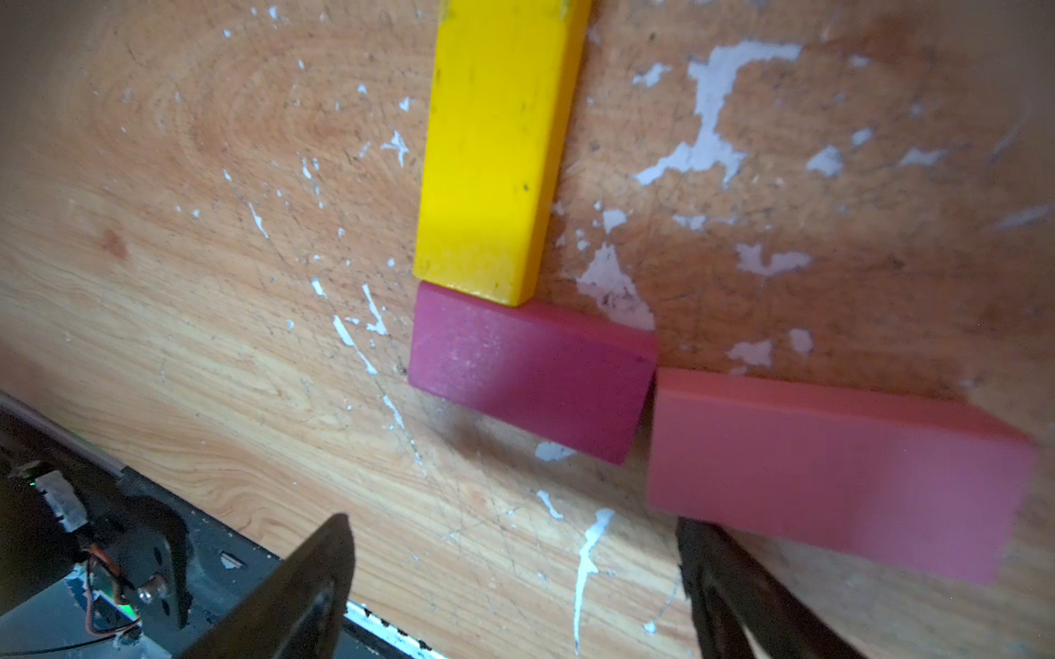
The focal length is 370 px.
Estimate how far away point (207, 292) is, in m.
0.146
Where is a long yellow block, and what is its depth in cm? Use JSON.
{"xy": [497, 143], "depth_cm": 8.1}
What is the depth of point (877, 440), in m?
0.070
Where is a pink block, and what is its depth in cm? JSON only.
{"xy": [828, 474], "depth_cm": 7.4}
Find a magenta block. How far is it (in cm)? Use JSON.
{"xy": [530, 376], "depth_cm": 8.9}
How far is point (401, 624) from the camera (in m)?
0.150
